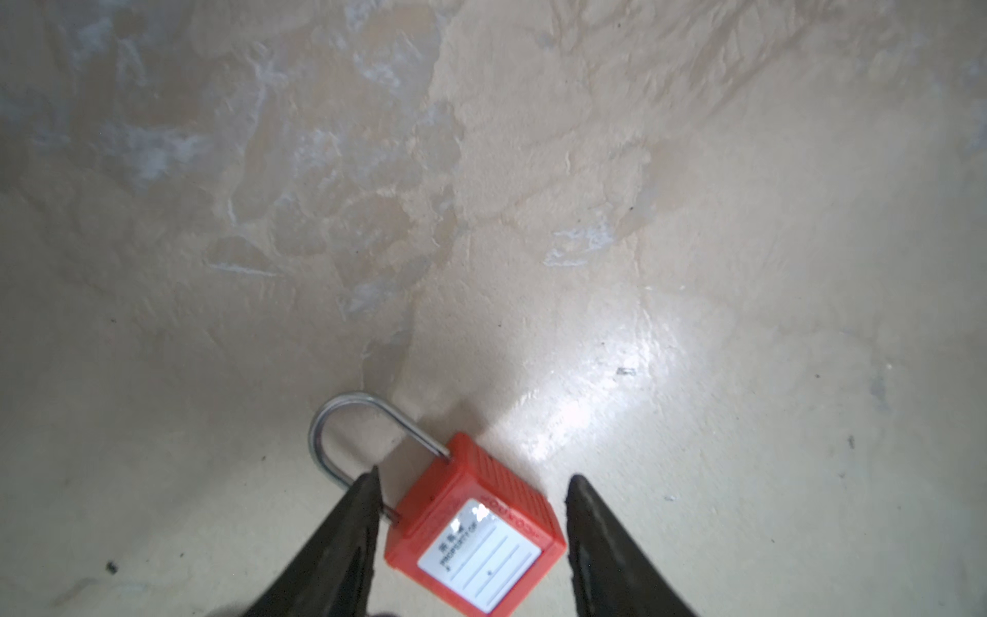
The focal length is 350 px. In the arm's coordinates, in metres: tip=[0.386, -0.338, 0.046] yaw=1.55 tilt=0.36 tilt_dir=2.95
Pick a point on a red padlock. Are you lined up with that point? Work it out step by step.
Red padlock: pixel (474, 536)
Spot straight below the gripper: (468, 476)
Offset right in the image ≈ 0.002 m
Offset up in the image ≈ -0.018 m
Image right, in the arm's axes = (cos(yaw), sin(yaw)) = (cos(1.55), sin(1.55)) = (0.021, 1.000)
Image up, in the arm's axes = (-sin(yaw), cos(yaw)) = (-1.000, 0.021)
Move = offset right × image right + offset up × image up = 0.002 × (0.021, 1.000) + (-0.018) × (-1.000, 0.021) = (0.018, 0.002) m
New position = tip + move = (0.386, -0.338) + (0.018, 0.002) = (0.404, -0.336) m
Length of the move = √(0.018² + 0.002²) = 0.018 m
Lined up (within 0.02 m)? 0.018 < 0.02, so yes
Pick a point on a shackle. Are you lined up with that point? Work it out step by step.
Shackle: pixel (347, 399)
Spot straight below the gripper: (468, 476)
Offset right in the image ≈ -0.039 m
Offset up in the image ≈ 0.016 m
Image right, in the arm's axes = (cos(yaw), sin(yaw)) = (cos(1.55), sin(1.55)) = (0.021, 1.000)
Image up, in the arm's axes = (-sin(yaw), cos(yaw)) = (-1.000, 0.021)
Move = offset right × image right + offset up × image up = -0.039 × (0.021, 1.000) + 0.016 × (-1.000, 0.021) = (-0.017, -0.039) m
New position = tip + move = (0.386, -0.338) + (-0.017, -0.039) = (0.369, -0.377) m
Length of the move = √((-0.017)² + (-0.039)²) = 0.043 m
Lined up (within 0.02 m)? 0.043 ≥ 0.02, so no
